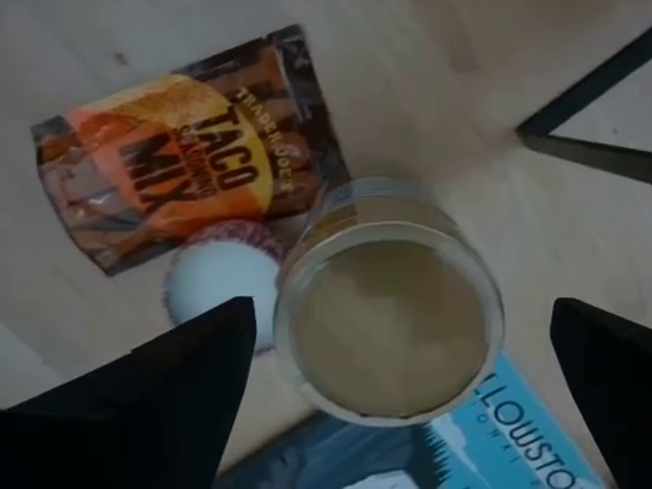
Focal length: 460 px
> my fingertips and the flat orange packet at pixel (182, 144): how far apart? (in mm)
Approx. 139 mm.
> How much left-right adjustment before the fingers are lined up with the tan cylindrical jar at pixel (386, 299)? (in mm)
4 mm to the left.
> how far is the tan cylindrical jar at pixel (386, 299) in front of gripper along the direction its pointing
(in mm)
Approx. 5 mm.
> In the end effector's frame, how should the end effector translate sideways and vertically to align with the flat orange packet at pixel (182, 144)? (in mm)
89 mm to the left and 24 mm up.
